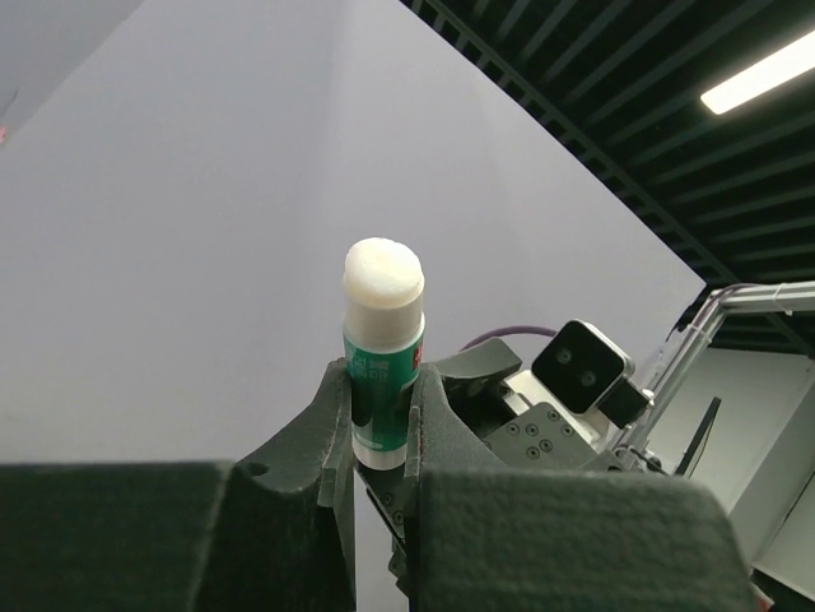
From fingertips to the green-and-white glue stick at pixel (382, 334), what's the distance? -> 38 millimetres
